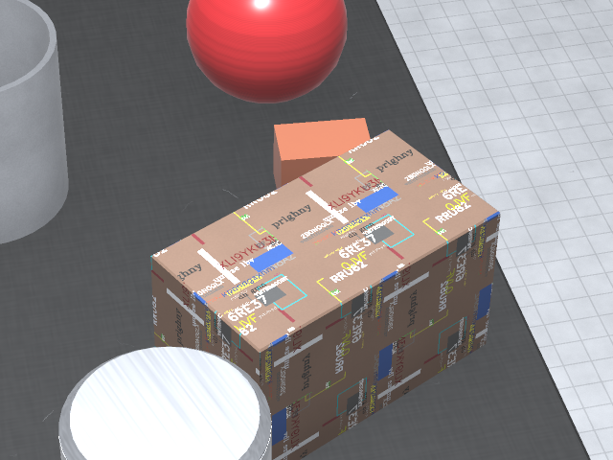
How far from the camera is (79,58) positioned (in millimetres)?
1011

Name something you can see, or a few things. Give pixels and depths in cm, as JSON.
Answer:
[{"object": "box", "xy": [336, 288], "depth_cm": 77.4}]

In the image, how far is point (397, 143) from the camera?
84.1 cm

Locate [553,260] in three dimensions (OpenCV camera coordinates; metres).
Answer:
(0.260, 0.032, 2.063)

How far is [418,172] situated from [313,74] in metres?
0.144

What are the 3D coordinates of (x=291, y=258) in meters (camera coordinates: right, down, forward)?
(-0.006, 0.011, 0.787)

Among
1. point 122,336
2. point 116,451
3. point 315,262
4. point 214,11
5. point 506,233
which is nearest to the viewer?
point 116,451

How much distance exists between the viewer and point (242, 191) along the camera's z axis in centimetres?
93.6

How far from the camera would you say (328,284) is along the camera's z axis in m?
0.776

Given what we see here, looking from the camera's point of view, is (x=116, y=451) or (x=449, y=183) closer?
(x=116, y=451)

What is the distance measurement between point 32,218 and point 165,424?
25.2 centimetres

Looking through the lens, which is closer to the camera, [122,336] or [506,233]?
[122,336]

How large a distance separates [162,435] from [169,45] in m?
0.386

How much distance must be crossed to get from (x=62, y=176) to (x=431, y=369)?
0.203 m

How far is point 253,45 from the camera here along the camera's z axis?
3.073 feet

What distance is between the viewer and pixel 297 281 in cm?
77.7

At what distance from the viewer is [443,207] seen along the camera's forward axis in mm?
811

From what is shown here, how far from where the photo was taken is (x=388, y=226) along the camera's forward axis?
802 mm
